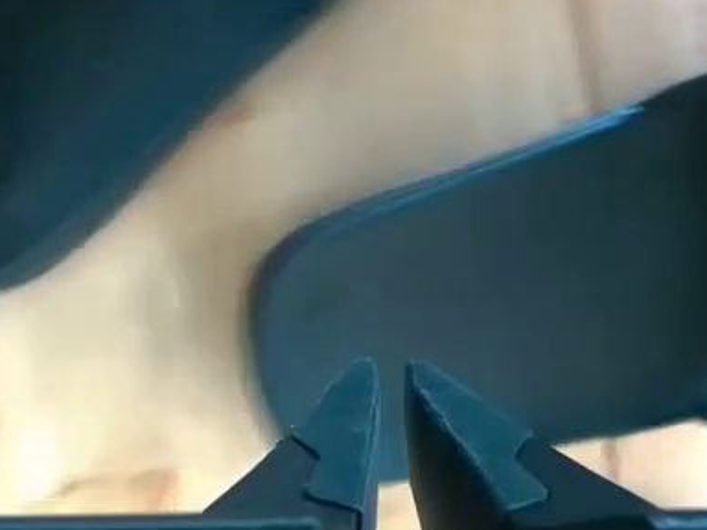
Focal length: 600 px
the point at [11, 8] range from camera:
15 cm
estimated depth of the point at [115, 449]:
16 cm
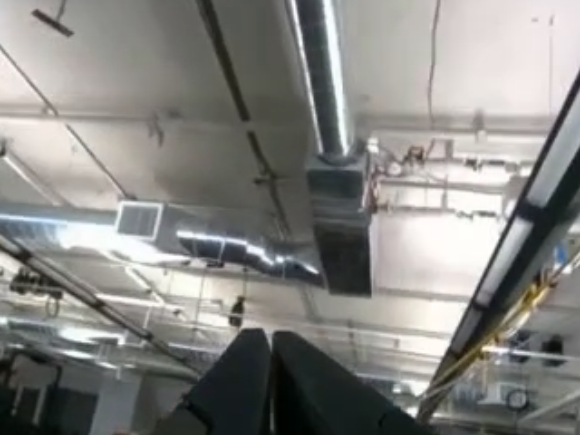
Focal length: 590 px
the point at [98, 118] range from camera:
285 cm
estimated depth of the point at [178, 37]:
230 cm
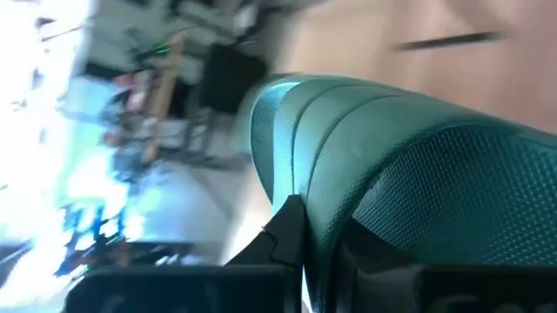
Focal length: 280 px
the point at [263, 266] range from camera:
4 cm
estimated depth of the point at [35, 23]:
276 cm
